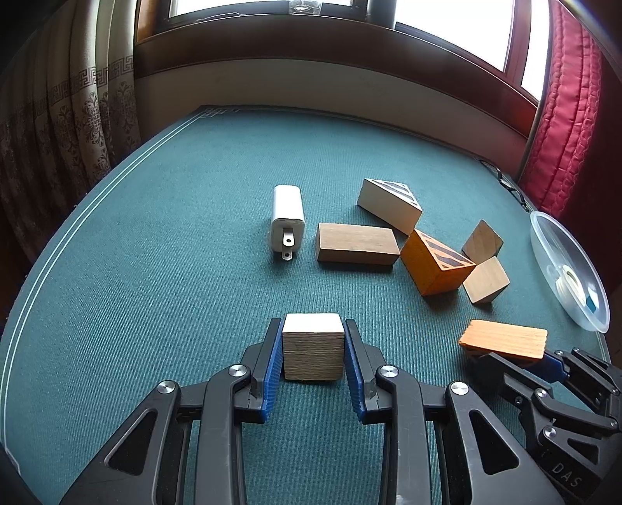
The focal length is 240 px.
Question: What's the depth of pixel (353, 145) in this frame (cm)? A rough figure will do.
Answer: 34 cm.

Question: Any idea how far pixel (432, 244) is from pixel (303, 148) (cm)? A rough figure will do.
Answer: 23 cm.

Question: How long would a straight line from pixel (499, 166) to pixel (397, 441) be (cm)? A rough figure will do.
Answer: 76 cm.

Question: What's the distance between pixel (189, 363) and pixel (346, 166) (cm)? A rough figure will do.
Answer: 27 cm.

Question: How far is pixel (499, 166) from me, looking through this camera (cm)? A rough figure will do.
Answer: 49 cm.

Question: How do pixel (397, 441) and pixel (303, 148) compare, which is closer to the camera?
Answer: Pixel (397, 441).

